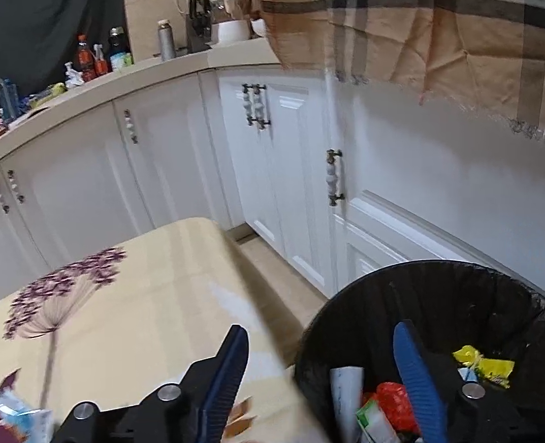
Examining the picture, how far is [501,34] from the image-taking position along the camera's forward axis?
18.8 centimetres

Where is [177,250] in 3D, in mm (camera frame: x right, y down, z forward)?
(-89, 25, 278)

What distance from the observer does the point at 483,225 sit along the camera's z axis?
0.343 m

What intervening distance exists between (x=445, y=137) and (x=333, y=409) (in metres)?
0.353

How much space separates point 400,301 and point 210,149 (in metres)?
0.920

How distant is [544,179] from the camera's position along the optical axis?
24.1 cm

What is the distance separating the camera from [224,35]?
1042 mm

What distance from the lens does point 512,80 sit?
20.0cm

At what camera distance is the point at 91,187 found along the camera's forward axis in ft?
2.998

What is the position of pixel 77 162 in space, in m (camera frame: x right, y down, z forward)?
(-0.633, -0.201, 0.854)

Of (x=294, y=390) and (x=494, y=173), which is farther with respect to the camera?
(x=494, y=173)

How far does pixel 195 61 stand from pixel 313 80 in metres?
0.541

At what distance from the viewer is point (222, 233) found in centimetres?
29.5

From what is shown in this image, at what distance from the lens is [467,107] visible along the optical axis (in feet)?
0.829

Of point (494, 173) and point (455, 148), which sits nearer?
point (494, 173)

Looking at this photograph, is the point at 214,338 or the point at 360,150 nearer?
the point at 214,338

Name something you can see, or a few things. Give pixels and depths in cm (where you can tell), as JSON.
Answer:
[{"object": "blue-and-white tube", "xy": [10, 416]}, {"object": "green-and-white packet", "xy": [378, 434], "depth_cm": 23.4}, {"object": "black trash bin", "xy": [483, 282], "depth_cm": 28.5}, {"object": "yellow wrapper", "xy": [483, 360], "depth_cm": 27.9}, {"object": "floral tablecloth", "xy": [113, 298], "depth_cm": 23.8}]

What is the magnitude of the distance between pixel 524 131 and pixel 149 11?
156.6 centimetres
